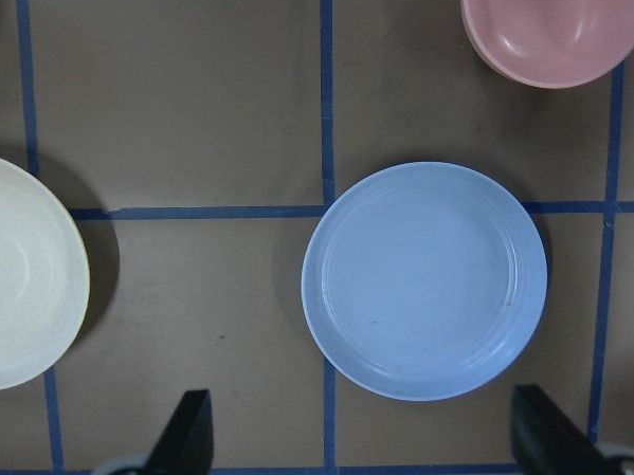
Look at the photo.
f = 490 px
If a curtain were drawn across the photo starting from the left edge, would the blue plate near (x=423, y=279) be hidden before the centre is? no
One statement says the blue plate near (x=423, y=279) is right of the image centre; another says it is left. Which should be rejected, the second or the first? the second
